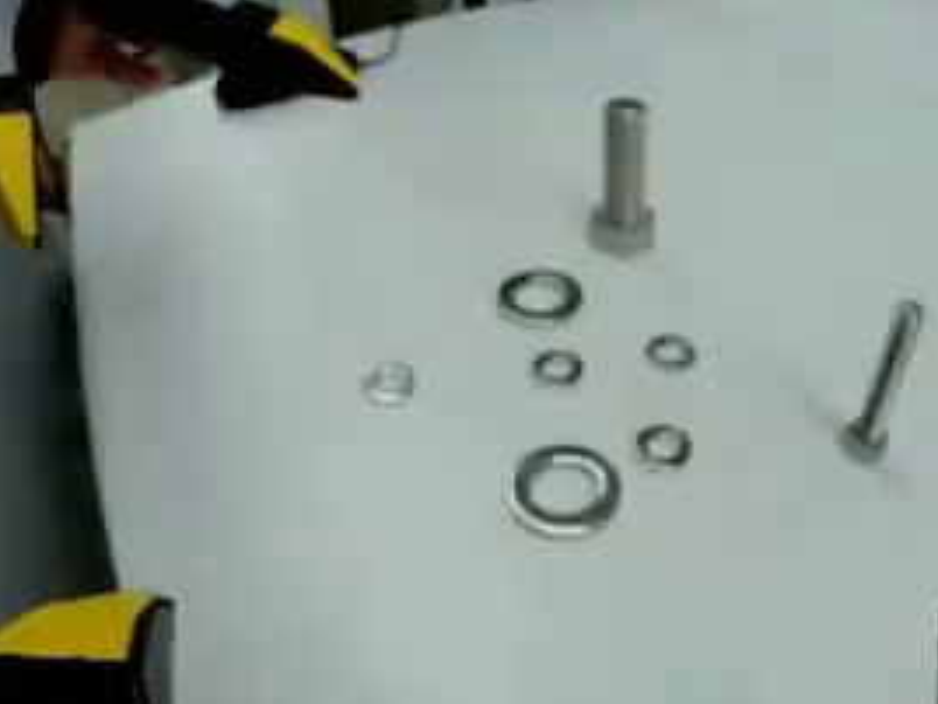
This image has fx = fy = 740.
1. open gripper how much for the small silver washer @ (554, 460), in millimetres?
~34 mm
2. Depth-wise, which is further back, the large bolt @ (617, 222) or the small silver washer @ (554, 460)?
the large bolt
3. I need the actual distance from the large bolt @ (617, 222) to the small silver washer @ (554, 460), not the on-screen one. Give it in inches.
~5.0 in
